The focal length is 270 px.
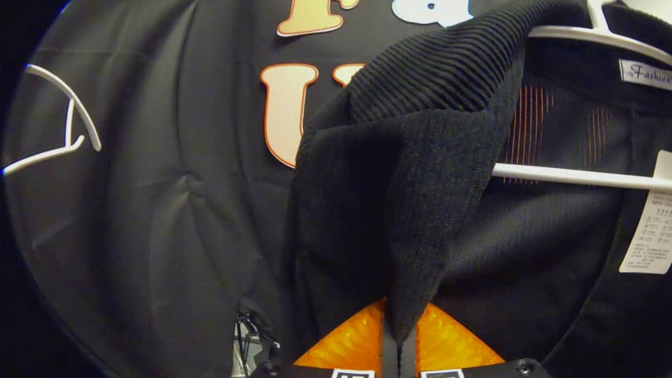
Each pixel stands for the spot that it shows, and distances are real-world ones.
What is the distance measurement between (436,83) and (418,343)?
0.127 meters

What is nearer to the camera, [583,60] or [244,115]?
[583,60]

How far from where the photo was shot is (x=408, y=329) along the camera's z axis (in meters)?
0.101

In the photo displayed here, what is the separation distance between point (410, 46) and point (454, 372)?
0.165 metres

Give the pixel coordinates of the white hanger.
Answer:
(607, 178)

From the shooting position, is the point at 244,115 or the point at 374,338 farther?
the point at 244,115

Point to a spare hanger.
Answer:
(59,124)

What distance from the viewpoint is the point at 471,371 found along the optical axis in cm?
6.0

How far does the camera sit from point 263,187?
2.557 feet

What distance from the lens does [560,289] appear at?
0.115 meters

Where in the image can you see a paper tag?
(660, 215)

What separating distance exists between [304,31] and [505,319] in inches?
31.81

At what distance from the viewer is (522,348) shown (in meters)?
0.123

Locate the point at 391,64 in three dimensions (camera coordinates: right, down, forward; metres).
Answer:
(0.026, -0.073, 0.120)

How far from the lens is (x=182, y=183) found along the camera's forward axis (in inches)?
28.08

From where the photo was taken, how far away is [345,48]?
62.2 cm

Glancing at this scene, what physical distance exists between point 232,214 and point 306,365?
2.647ft

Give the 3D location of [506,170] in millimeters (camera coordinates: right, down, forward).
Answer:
(89, -11, 119)

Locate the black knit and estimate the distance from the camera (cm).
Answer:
(408, 166), 10.4 cm

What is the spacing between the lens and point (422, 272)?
0.106 m

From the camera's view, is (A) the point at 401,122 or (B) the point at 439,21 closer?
(A) the point at 401,122
